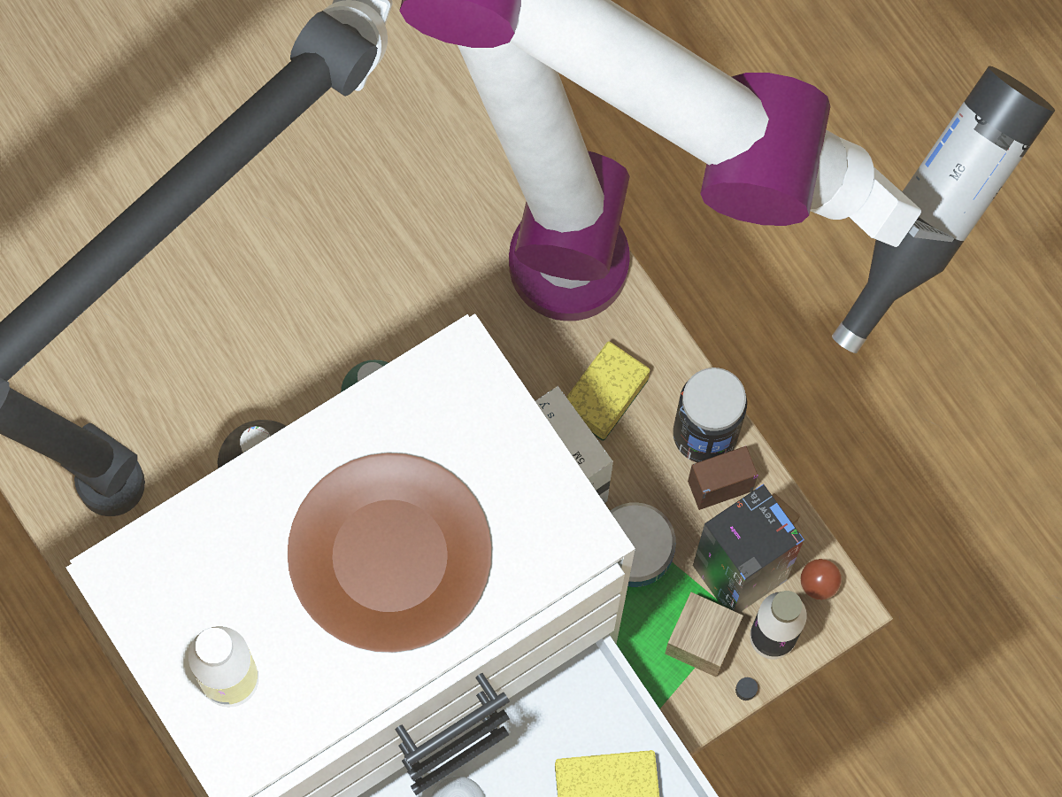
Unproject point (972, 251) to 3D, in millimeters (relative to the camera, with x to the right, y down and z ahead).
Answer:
(628, -208, 4114)

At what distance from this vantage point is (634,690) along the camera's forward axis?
2.86 m

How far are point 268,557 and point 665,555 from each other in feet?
1.90

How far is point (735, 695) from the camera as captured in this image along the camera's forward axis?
3010mm

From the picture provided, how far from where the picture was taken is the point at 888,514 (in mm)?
4006

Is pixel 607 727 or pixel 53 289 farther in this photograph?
pixel 607 727

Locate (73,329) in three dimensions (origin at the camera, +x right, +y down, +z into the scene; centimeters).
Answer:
(-49.2, -7.4, 311.3)

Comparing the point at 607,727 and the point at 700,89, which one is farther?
the point at 607,727

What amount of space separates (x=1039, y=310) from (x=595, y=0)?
1.76 meters

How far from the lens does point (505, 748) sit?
2.89m

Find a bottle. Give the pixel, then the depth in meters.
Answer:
[950, 193], 2.736 meters

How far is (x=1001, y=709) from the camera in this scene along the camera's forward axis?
393.2cm

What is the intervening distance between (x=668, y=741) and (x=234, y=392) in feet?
2.04

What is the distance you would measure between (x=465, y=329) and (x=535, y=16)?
1.076 ft

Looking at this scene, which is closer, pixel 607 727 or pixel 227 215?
pixel 607 727

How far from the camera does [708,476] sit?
3.00 meters

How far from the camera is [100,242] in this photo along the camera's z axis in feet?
8.23

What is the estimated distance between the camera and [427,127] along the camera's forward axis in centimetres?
318.2
